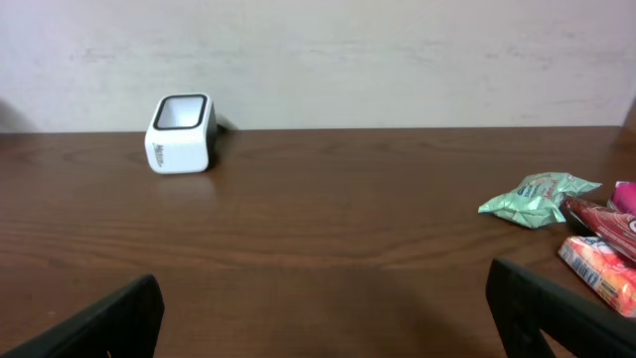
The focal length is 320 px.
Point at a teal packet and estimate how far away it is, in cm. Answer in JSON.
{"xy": [529, 205], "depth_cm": 34.5}
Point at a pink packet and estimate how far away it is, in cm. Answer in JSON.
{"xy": [621, 203], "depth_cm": 33.7}
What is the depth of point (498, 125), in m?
0.596
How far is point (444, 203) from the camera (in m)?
0.410
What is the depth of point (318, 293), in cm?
29.6
